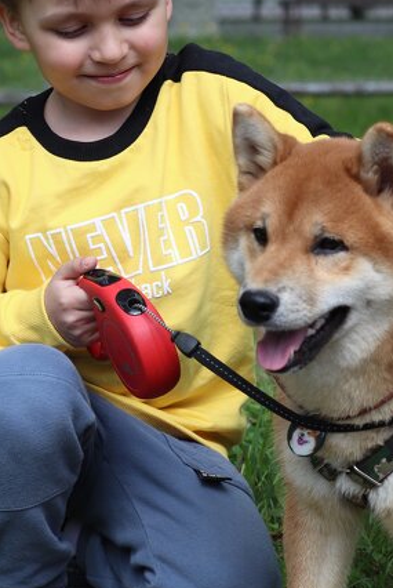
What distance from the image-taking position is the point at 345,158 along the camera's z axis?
228 cm

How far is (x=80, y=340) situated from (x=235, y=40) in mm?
11929

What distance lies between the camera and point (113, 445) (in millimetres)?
2724

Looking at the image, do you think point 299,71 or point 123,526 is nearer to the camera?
point 123,526

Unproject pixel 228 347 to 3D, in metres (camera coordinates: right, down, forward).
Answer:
(0.07, 0.11, 2.79)

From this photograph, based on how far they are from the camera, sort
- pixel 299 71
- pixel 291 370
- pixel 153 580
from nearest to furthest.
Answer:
pixel 291 370, pixel 153 580, pixel 299 71

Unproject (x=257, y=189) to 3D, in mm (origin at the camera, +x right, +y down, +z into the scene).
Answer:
(106, -182, 2364)

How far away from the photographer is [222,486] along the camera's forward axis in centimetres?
277

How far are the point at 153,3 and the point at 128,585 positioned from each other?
3.83ft

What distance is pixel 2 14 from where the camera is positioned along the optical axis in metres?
2.85

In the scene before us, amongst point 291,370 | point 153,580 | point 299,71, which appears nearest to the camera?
point 291,370

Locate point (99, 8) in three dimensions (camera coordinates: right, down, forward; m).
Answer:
(-0.19, -0.55, 2.64)

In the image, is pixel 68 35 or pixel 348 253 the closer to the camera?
pixel 348 253

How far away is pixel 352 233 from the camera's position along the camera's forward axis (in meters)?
2.21

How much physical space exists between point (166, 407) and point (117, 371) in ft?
1.20

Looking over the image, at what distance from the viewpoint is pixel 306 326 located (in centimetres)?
219

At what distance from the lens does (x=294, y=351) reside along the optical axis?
7.17 ft

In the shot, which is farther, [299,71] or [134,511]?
[299,71]

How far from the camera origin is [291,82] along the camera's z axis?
8.84 meters

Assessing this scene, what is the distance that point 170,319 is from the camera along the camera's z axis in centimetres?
273

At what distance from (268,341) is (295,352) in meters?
0.06

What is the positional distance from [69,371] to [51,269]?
26 cm

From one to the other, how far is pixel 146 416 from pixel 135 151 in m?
0.54
